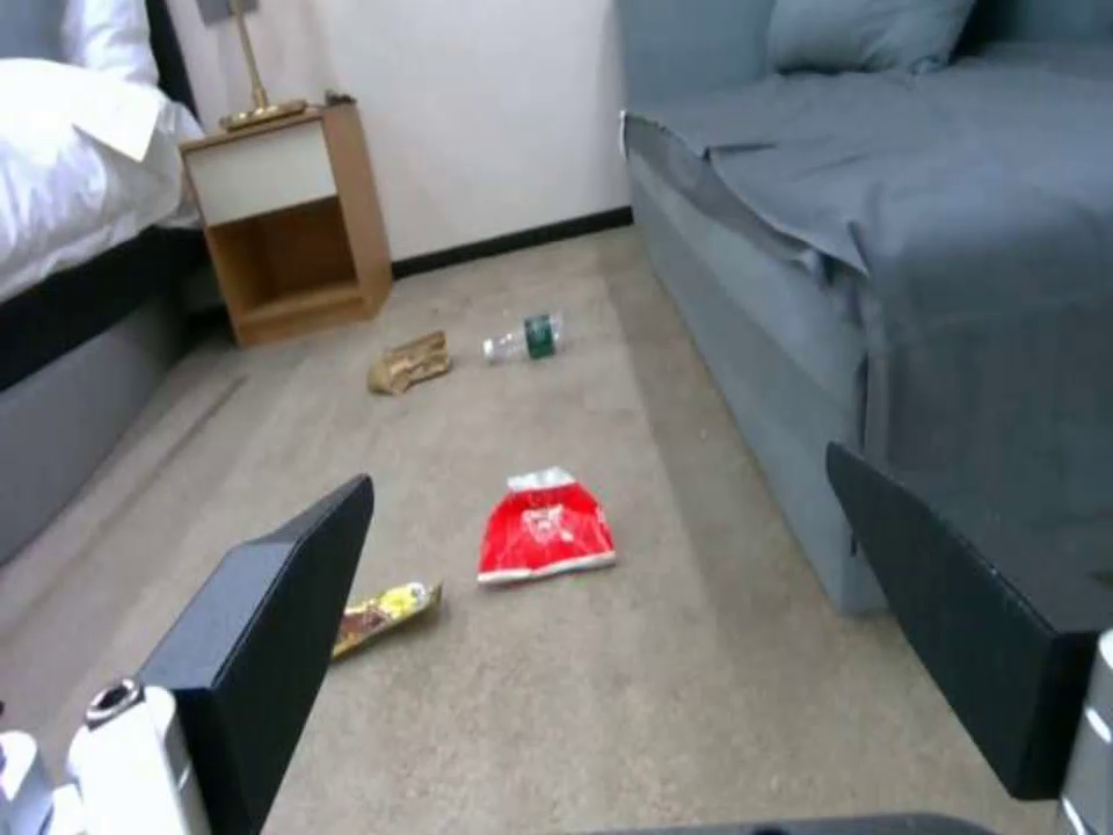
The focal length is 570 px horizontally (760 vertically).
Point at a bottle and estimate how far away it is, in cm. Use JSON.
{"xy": [539, 338], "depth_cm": 118.9}
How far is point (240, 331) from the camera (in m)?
1.639
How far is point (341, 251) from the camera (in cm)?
183.0
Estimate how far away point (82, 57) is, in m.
1.471
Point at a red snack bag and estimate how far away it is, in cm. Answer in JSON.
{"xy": [546, 529], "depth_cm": 70.0}
